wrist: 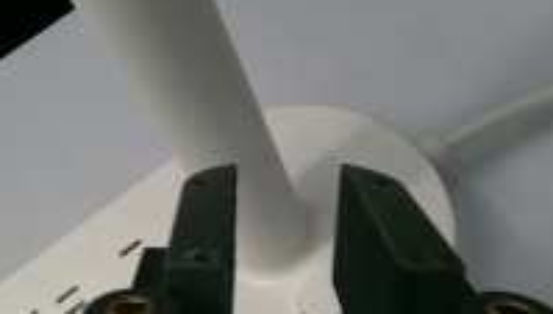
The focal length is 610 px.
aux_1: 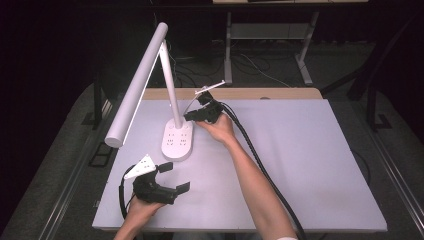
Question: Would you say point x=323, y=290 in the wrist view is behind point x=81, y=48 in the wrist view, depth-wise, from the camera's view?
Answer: No.

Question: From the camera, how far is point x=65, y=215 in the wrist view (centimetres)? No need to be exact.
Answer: 25 centimetres.

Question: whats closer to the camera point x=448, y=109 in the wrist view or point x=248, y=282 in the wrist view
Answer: Point x=248, y=282 in the wrist view.

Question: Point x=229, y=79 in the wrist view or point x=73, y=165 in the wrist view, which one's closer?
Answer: Point x=229, y=79 in the wrist view.

